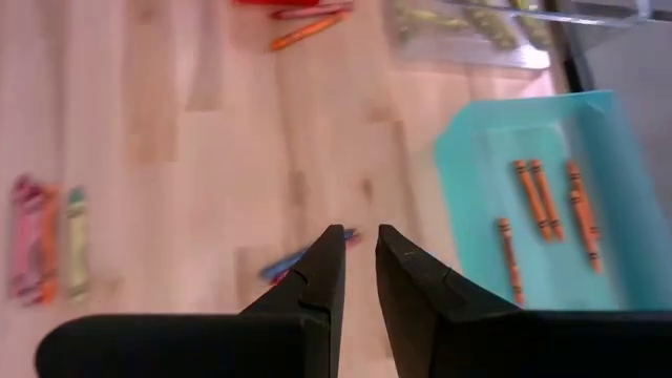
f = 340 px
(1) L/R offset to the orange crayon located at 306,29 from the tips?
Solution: Left 3.9 centimetres.
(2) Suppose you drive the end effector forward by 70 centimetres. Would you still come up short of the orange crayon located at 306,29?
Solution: No.
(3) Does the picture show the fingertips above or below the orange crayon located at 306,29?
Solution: Below.
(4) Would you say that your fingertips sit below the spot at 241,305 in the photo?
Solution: No.
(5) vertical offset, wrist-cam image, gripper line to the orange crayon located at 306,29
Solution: Up 8.4 centimetres.
